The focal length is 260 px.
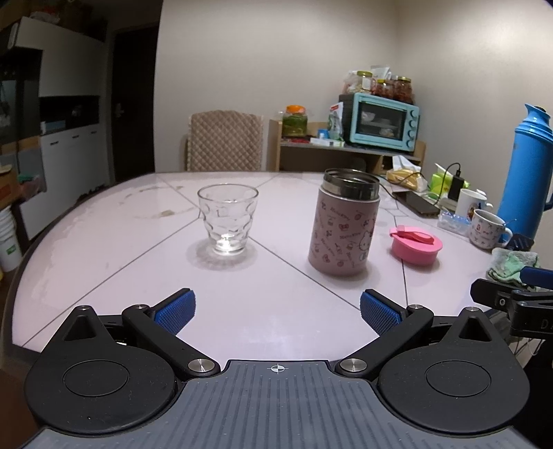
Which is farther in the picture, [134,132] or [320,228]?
[134,132]

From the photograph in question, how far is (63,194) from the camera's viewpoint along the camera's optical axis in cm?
175.6

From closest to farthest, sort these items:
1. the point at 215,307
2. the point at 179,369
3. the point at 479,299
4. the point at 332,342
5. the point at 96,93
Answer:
the point at 179,369 < the point at 479,299 < the point at 332,342 < the point at 215,307 < the point at 96,93

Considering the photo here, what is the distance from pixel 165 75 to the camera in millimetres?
1233

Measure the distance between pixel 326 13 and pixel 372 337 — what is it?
68.21 inches

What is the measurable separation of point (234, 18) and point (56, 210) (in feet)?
6.806

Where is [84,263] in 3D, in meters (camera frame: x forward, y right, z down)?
(0.306, -0.290, 0.053)

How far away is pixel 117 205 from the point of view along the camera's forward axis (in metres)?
0.506

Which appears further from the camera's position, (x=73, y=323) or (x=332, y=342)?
(x=332, y=342)

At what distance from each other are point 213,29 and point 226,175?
1105 mm

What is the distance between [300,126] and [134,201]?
1057mm

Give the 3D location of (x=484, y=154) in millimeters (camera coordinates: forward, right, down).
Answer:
(846, 919, -327)

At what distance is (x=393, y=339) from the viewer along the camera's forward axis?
72 mm

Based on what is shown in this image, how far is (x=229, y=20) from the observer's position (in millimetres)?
1139

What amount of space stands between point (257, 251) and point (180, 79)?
137.6cm

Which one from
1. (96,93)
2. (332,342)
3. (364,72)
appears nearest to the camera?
(332,342)

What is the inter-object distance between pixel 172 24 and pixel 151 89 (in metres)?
1.467

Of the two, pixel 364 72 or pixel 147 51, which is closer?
pixel 364 72

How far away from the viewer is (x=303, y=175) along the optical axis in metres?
0.826

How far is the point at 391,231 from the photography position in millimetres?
391

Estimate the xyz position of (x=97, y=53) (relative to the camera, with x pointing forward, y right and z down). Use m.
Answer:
(1.830, -2.007, -1.940)

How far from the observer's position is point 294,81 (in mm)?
1355

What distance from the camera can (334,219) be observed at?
31.4cm
